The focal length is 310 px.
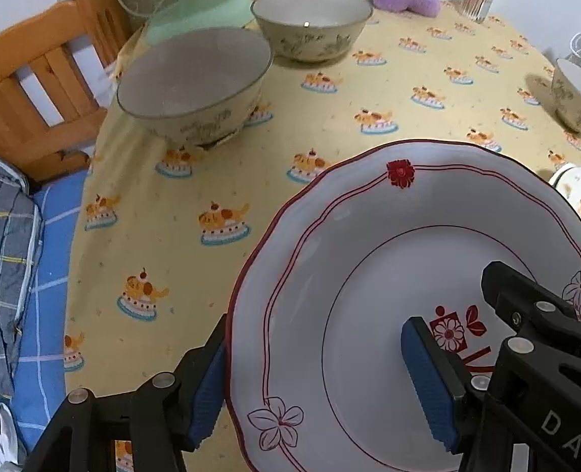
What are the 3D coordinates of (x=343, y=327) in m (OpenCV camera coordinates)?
(0.021, 0.037, 0.120)

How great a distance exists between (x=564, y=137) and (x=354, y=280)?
39.0 cm

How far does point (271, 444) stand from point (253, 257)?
0.215 ft

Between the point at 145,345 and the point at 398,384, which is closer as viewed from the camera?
the point at 398,384

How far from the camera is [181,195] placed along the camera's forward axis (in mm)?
239

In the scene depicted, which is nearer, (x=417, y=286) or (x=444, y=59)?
(x=417, y=286)

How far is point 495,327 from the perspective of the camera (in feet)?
0.373

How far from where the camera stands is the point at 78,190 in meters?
0.607

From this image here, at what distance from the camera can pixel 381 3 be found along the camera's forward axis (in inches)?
14.91

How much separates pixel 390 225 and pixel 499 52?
1.554ft

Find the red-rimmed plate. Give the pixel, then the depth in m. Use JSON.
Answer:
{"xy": [369, 300], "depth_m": 0.123}

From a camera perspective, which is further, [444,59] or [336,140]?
[444,59]

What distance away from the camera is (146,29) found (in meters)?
0.370

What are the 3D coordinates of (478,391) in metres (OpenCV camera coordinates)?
(0.048, 0.041, 0.062)

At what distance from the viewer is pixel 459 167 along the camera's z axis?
0.118 metres

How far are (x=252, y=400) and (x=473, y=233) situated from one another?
11.7 centimetres

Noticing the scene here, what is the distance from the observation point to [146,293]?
205 mm

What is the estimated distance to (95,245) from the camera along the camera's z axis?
0.220 metres
